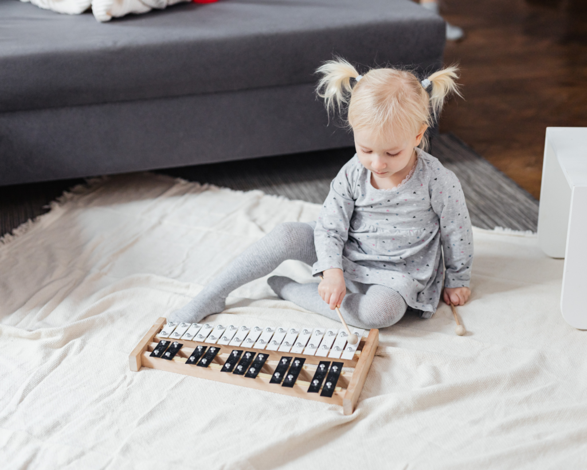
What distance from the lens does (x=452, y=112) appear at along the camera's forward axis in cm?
206

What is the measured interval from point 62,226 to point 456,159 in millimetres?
1148

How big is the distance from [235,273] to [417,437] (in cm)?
44

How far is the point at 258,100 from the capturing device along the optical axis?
4.95 ft

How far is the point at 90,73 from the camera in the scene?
137cm

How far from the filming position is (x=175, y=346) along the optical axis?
0.94 meters

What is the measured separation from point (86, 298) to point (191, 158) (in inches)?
21.6

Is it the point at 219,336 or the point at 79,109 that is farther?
the point at 79,109

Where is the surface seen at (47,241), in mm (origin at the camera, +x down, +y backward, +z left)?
(16, -1357, 606)

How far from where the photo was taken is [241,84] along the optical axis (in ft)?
4.83

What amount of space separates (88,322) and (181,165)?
2.04 feet

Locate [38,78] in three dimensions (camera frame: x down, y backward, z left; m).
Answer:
(-0.38, -1.34, 0.62)

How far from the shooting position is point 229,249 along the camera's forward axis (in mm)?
1303

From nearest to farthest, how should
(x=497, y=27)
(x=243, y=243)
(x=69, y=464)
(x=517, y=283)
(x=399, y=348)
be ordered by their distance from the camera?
1. (x=69, y=464)
2. (x=399, y=348)
3. (x=517, y=283)
4. (x=243, y=243)
5. (x=497, y=27)

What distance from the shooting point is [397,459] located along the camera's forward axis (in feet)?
2.50

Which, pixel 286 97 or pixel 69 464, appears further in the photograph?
pixel 286 97

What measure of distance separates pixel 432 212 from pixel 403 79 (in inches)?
9.9

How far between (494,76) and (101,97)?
1688 millimetres

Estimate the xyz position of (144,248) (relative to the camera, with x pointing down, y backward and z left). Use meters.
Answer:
(0.03, -1.33, 0.36)

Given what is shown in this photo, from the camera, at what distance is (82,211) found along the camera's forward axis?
149cm

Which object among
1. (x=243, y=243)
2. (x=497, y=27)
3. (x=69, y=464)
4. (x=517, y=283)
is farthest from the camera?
(x=497, y=27)

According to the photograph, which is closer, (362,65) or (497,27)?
(362,65)

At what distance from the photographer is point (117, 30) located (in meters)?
1.44
